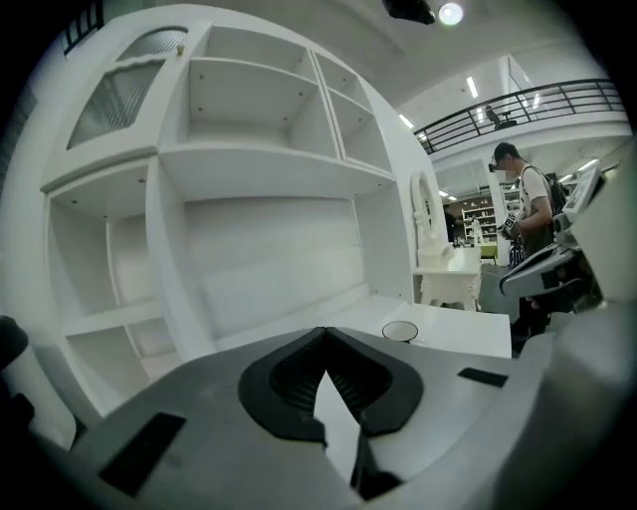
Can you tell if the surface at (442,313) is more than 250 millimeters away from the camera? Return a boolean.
true

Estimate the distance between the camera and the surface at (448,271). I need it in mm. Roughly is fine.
approximately 795 millimeters

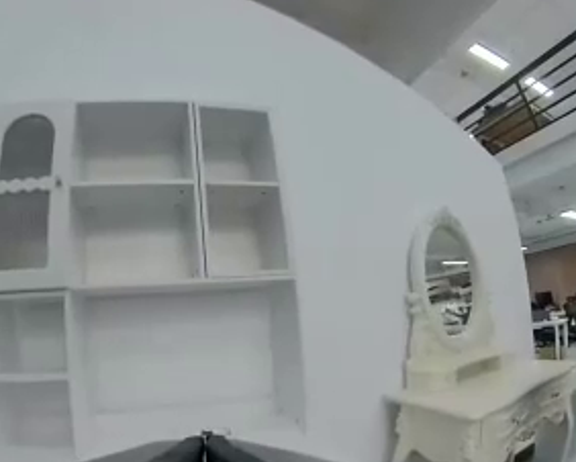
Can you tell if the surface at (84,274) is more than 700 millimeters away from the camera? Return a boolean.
true

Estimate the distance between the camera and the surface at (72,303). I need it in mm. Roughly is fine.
approximately 701 millimeters

